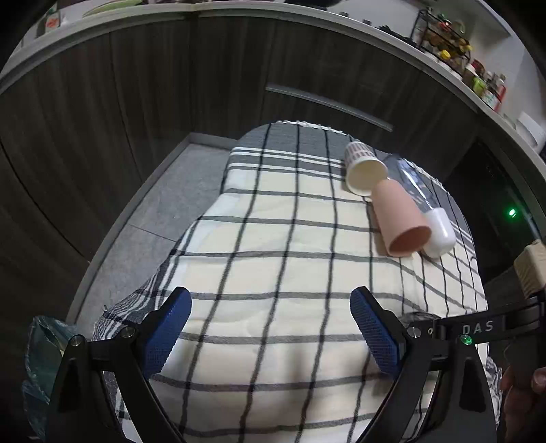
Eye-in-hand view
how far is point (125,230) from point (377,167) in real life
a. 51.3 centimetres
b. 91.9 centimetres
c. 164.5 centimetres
b. 91.9 centimetres
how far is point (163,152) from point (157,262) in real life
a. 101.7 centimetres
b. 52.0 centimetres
b. 52.0 centimetres
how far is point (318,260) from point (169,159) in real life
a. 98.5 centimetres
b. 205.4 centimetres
a. 98.5 centimetres
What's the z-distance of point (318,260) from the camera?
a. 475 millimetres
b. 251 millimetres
b. 251 millimetres
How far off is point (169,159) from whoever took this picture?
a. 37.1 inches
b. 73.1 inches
a. 37.1 inches
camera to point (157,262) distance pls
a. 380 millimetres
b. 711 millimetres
b. 711 millimetres
